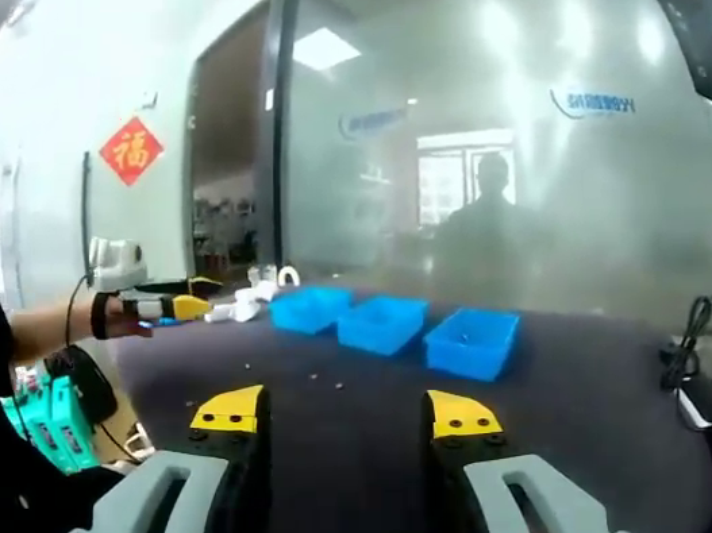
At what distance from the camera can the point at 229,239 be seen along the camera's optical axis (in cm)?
143.5

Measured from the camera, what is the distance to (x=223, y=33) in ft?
3.917

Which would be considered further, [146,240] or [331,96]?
[146,240]

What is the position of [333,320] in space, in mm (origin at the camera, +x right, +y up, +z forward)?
(-49, -116, 605)

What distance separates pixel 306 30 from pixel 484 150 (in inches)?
34.95

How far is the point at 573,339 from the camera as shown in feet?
1.388

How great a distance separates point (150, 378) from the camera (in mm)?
334

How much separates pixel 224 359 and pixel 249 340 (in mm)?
86

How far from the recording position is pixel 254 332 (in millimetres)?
551

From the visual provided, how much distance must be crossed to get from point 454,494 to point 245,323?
0.620 meters

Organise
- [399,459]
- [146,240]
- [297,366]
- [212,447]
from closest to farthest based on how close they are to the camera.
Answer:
[212,447] → [399,459] → [297,366] → [146,240]

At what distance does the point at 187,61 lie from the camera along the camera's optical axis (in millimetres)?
1343

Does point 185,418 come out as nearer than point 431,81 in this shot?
Yes

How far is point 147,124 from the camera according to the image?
4.191 feet

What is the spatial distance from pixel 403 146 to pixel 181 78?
1.719 m

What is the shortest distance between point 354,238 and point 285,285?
11.86 inches

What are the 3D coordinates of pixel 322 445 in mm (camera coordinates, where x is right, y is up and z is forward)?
(-34, -183, 249)

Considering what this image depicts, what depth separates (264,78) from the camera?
978mm

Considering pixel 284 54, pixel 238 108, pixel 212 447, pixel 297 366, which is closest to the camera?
pixel 212 447

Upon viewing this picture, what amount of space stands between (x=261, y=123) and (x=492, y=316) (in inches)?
42.03

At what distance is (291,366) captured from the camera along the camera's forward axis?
0.419m

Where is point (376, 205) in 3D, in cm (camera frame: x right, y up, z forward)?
(6.0, 17.9, 82.9)
